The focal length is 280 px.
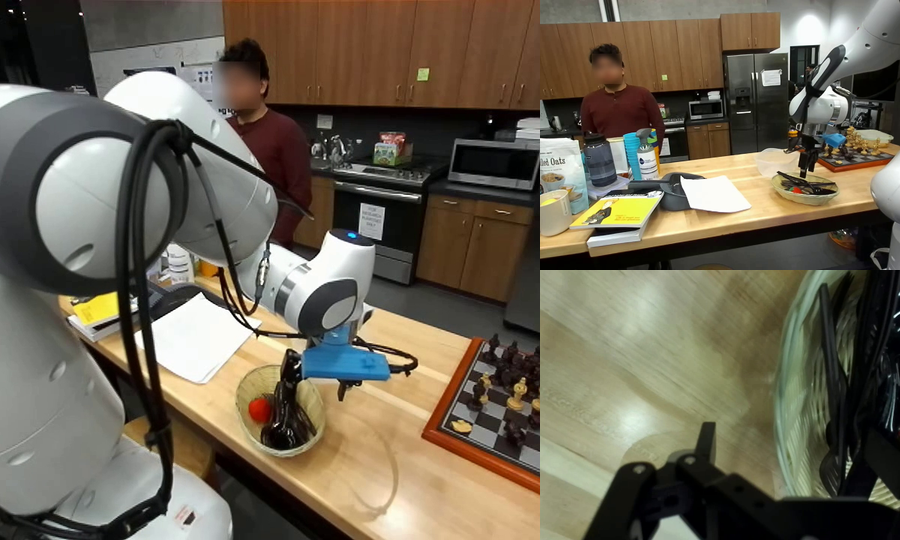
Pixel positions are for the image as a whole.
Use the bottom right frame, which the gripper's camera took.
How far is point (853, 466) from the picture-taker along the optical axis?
160 millimetres

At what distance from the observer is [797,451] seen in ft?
0.681

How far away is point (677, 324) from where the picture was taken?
17.9 centimetres

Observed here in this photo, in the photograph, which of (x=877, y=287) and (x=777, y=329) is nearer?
(x=877, y=287)

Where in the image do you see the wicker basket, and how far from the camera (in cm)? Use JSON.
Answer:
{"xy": [781, 420], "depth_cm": 16.5}

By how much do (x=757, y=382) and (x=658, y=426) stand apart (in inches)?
3.14

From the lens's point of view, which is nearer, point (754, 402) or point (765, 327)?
point (765, 327)

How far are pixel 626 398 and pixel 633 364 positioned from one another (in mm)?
25

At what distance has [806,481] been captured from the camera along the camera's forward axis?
0.211 m

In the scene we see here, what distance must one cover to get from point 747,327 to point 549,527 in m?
0.225

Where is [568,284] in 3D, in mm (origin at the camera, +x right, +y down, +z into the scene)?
(-88, -70, 168)

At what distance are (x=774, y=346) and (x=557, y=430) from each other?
16.4cm

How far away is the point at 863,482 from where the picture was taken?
0.524 feet

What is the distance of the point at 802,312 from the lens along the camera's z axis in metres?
0.143

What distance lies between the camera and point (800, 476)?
20.9cm

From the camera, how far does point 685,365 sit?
190 mm

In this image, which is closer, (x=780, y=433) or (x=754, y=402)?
(x=780, y=433)

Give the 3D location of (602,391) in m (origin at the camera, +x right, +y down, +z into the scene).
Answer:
(-0.079, -0.009, 0.194)

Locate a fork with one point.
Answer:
(832, 468)
